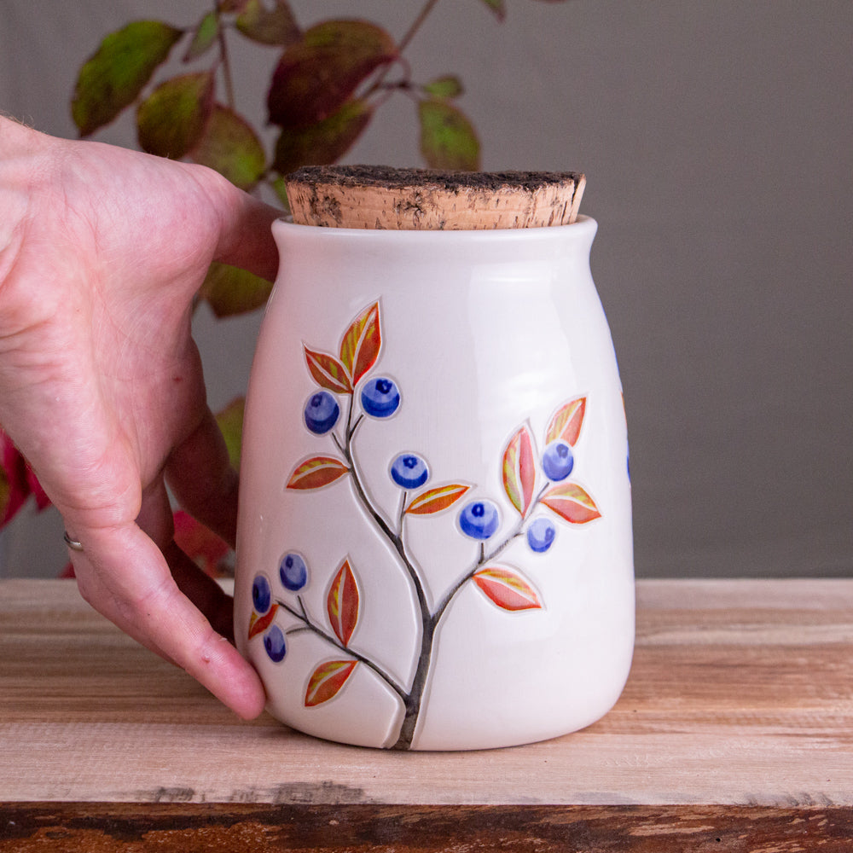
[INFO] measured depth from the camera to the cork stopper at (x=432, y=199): 421 mm
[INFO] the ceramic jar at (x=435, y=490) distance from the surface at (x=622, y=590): 69 mm
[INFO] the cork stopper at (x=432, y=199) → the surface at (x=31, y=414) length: 120 mm
